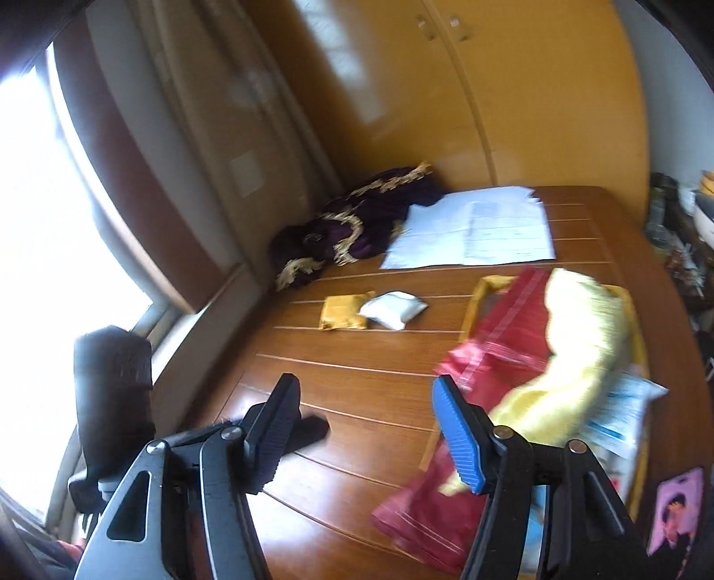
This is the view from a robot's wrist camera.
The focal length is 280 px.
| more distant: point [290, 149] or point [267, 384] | point [290, 149] |
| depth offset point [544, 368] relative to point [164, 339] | -28.2 cm |
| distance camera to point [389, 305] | 36.4 cm |
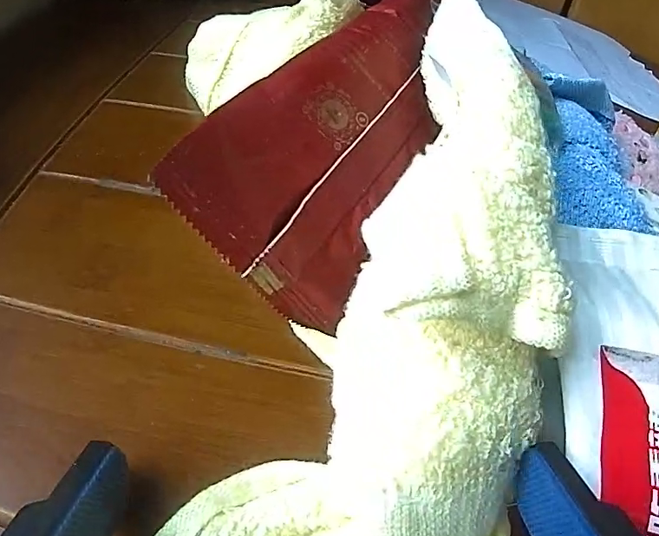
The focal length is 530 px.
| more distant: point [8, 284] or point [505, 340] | point [8, 284] |
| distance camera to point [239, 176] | 11.5 cm |
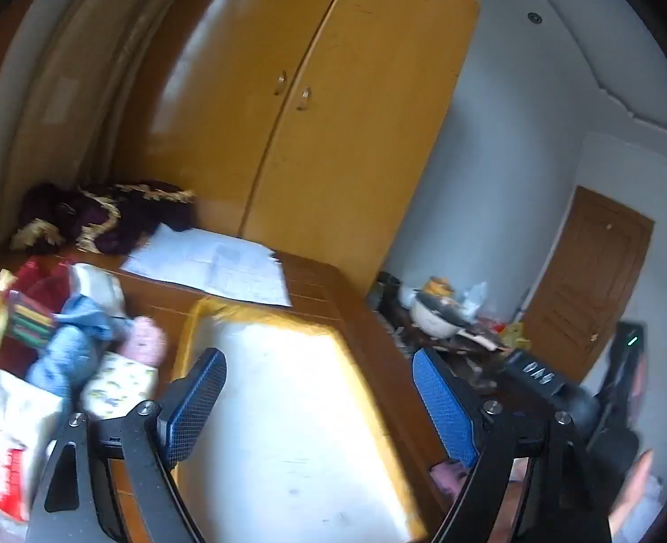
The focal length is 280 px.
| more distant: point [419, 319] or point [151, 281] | point [419, 319] |
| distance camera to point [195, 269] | 44.5 cm |
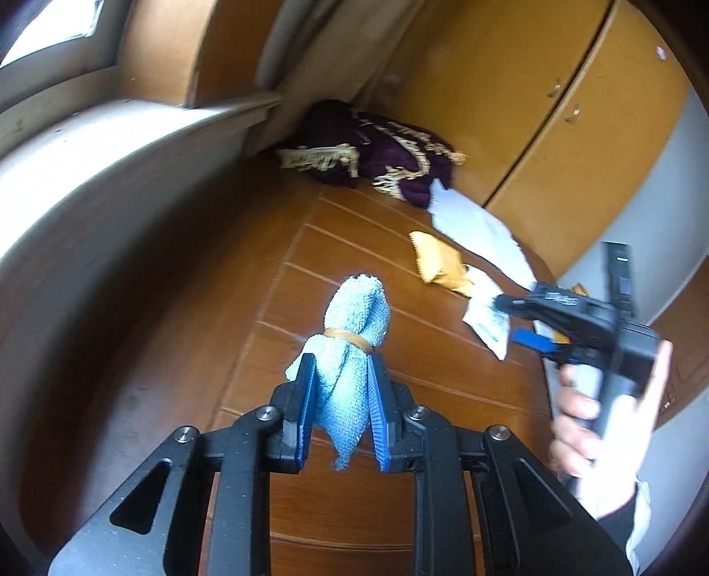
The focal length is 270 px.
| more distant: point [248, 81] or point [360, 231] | point [360, 231] |
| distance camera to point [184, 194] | 21.9 cm |
